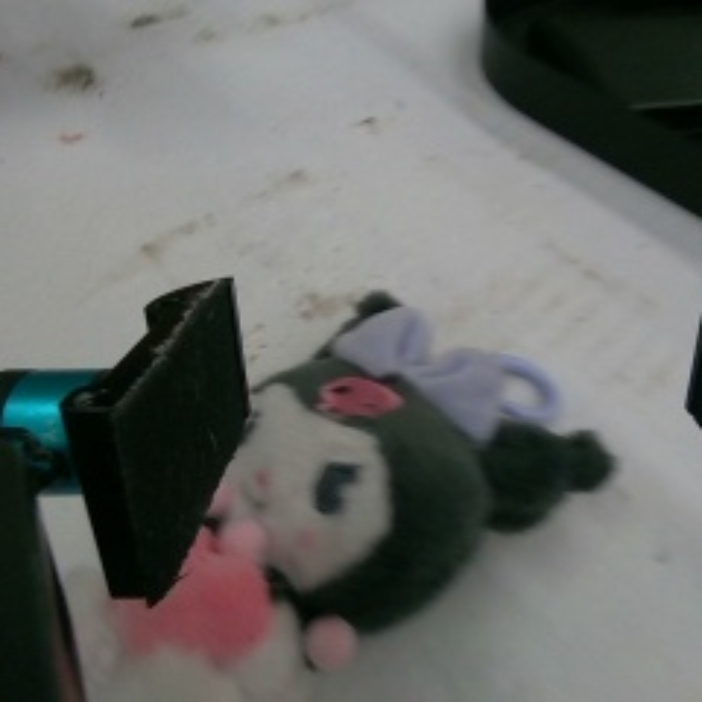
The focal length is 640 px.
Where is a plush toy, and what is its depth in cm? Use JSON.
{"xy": [393, 460], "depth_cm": 13.3}
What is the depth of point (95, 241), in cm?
24.9
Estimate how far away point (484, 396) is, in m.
0.16
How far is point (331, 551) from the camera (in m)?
0.13
